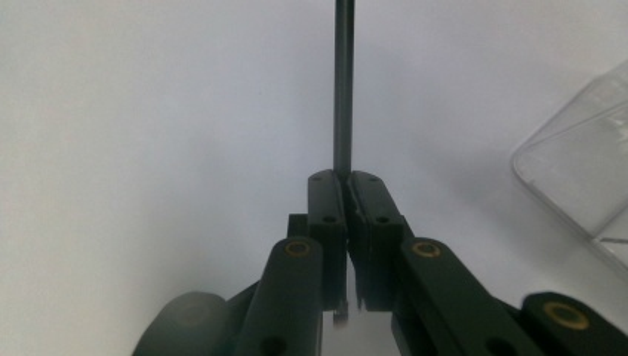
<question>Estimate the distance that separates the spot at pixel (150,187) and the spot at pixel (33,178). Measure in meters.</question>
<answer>~0.076 meters.</answer>
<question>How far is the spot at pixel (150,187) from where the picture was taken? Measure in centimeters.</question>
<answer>~16.8 centimeters.</answer>
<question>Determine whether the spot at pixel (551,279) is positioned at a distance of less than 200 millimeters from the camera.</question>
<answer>Yes.</answer>
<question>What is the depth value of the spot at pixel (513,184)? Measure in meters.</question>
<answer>~0.136 meters.</answer>
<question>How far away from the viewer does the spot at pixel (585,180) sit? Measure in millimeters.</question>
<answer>~130 millimeters.</answer>
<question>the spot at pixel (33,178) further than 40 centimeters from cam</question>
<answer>No.</answer>
